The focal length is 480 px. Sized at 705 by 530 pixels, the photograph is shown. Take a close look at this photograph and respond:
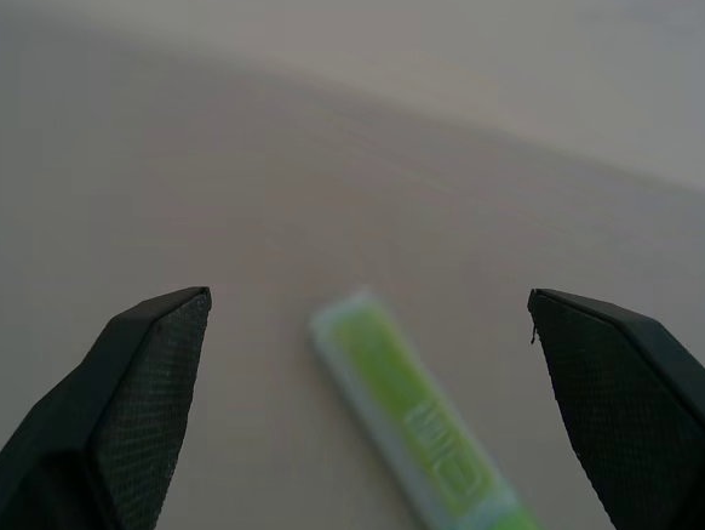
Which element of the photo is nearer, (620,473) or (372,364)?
(620,473)

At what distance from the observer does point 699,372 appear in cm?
6.5

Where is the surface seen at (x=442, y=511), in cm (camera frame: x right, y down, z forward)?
(2.7, 7.5, 14.4)

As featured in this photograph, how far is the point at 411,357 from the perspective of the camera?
0.165 meters

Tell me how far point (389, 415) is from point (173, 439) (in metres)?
0.089

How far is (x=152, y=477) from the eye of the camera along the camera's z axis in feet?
0.229

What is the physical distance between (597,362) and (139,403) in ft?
0.232

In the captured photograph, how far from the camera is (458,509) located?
5.70 inches

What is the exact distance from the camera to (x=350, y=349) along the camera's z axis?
0.163m

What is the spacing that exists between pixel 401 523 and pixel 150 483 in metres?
0.094

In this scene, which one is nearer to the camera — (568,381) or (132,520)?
(132,520)

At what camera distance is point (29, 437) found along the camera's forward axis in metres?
0.056

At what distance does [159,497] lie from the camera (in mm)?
72

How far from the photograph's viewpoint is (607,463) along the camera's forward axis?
0.244 feet

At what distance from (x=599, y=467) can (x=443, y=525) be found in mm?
81

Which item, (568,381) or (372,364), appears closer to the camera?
(568,381)

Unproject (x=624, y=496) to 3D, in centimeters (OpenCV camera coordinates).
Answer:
(4.0, 3.4, 7.0)

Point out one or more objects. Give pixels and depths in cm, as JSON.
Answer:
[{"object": "marker", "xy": [422, 439], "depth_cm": 15.3}]
